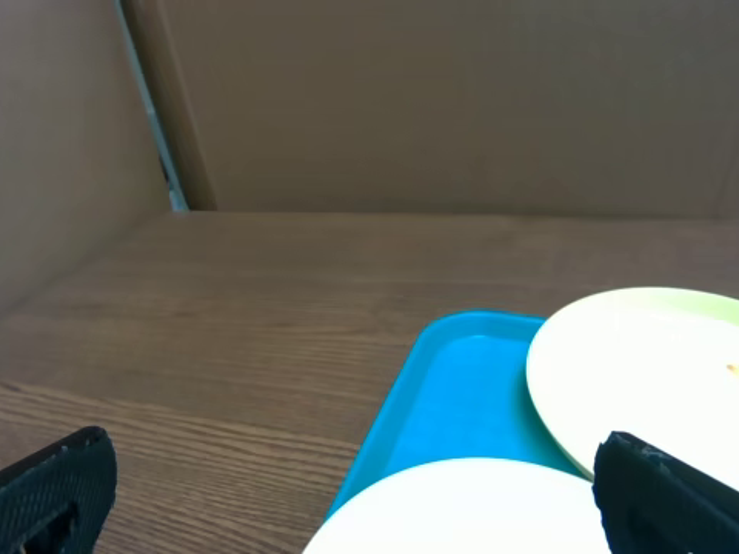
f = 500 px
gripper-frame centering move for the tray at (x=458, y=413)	6.6 cm to the right, 14.8 cm down
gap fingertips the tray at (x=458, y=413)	24.3 cm
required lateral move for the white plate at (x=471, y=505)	right
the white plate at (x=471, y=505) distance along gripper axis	10.1 cm
